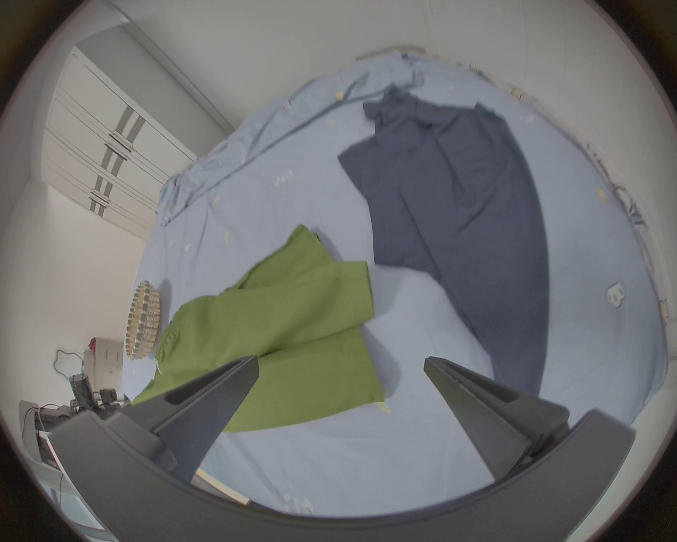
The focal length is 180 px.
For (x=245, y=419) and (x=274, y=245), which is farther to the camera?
(x=274, y=245)

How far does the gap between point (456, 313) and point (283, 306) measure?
7.95 inches

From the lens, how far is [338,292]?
198 millimetres

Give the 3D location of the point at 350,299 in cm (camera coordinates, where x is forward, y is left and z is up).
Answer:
(19.7, -1.4, -3.0)

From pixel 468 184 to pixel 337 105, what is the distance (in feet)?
1.668

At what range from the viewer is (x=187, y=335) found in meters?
0.271

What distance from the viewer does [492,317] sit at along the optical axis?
151 millimetres

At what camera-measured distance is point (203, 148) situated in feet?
3.147

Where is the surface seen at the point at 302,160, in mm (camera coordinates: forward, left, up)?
(401, 88, 270)

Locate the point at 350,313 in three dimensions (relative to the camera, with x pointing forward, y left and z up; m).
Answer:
(0.201, -0.014, -0.046)

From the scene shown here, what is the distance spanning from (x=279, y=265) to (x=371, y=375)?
0.662ft

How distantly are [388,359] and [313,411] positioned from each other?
105 millimetres

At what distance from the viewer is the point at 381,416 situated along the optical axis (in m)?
0.170

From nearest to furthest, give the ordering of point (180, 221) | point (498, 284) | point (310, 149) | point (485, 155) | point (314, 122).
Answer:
point (498, 284) → point (485, 155) → point (310, 149) → point (314, 122) → point (180, 221)

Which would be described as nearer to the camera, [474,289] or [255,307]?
[474,289]

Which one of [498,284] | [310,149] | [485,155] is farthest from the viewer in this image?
[310,149]

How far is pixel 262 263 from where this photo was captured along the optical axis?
0.959ft

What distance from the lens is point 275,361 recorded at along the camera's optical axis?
0.210 m

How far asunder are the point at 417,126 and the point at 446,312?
353mm

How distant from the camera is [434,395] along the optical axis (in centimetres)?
15.9

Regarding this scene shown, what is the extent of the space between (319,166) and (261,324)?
335 mm

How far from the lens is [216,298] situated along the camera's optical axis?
29.8 centimetres
